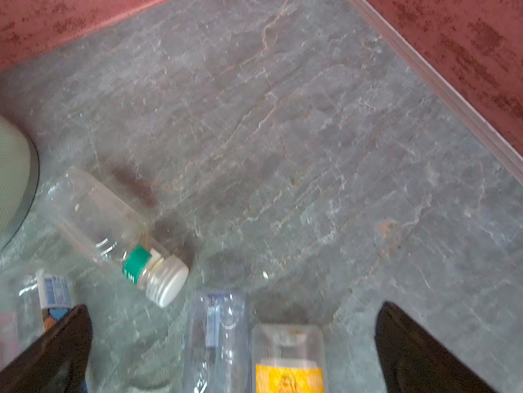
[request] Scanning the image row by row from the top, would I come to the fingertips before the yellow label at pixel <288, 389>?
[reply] Yes.
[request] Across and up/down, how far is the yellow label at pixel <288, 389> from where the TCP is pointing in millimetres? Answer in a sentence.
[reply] The offset is 44 millimeters right and 147 millimeters down.
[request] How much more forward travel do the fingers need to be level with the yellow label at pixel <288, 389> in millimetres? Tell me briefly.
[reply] 53 millimeters along the approach axis.
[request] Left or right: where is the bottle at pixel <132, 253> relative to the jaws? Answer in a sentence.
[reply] I'd say left.
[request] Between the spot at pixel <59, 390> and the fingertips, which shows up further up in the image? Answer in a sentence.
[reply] The fingertips are further up in the image.
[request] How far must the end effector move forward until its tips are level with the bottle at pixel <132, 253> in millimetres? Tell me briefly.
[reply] About 141 millimeters, forward only.
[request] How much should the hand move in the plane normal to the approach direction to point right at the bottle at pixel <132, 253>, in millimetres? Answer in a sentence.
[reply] The sideways and vertical offset from the gripper's axis to the bottle at pixel <132, 253> is 87 millimeters left and 111 millimeters down.
